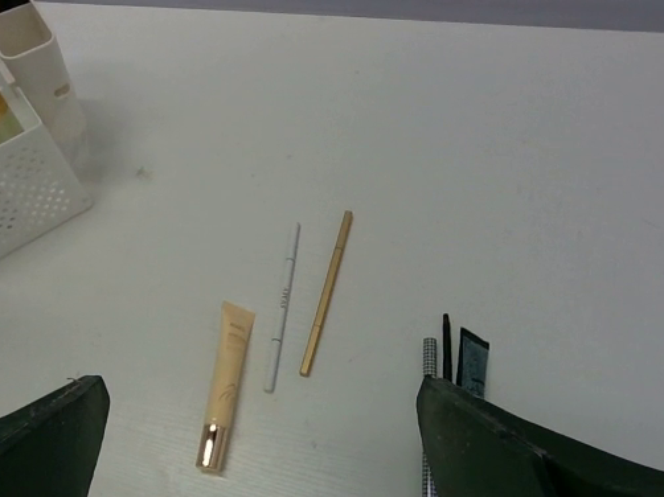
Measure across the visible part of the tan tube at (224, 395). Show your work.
Real size: about 12.7 cm
Edge pixels: (212, 473), (239, 306)
Apparent size = sqrt((239 - 212)^2 + (473 - 306)^2) = 169 px
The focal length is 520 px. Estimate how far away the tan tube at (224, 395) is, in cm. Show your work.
Distance = focal length * real size / apparent size = 520 * 12.7 / 169 = 39.1 cm
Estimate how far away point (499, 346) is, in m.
0.37
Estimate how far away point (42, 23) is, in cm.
41.6
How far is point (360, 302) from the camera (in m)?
0.40
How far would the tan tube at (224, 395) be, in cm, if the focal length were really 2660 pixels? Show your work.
Distance = focal length * real size / apparent size = 2660 * 12.7 / 169 = 199.9 cm
